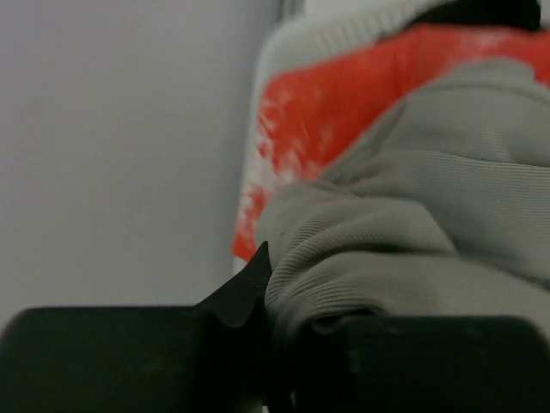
* **estimated 3D distance, the spot at (504, 188) to the spot at (141, 99):** 32.1 cm
* **distance from camera to the spot at (317, 27):** 29.8 cm
* **distance from camera to the spot at (193, 115):** 38.7 cm
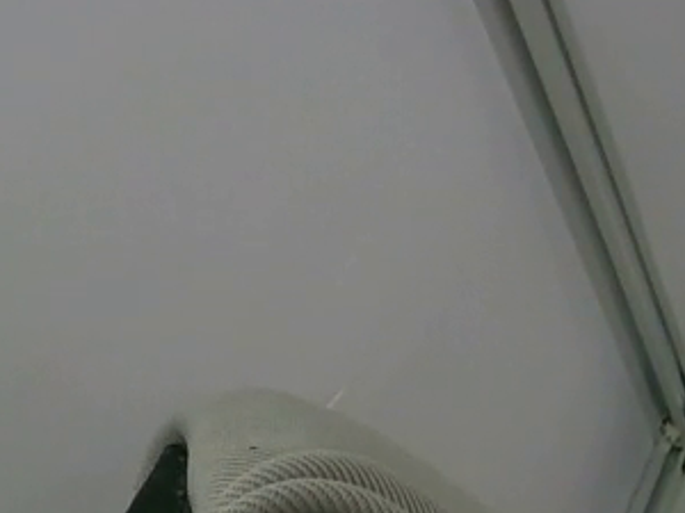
* **estimated 3D distance, the spot at (409, 35) to the spot at (21, 92):** 21.6 cm
* **distance from camera to the spot at (649, 386):** 64.9 cm
* **distance from camera to the spot at (19, 67):** 29.7 cm
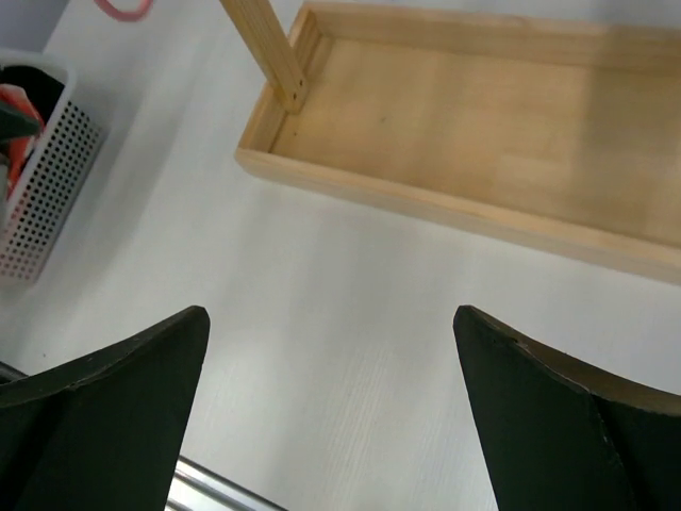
* **estimated 3D distance, the spot at (114, 388) to the spot at (20, 494):** 2.4 cm
* **distance from camera to the spot at (348, 367):** 45.2 cm
* **distance from camera to the spot at (251, 477):** 44.8 cm
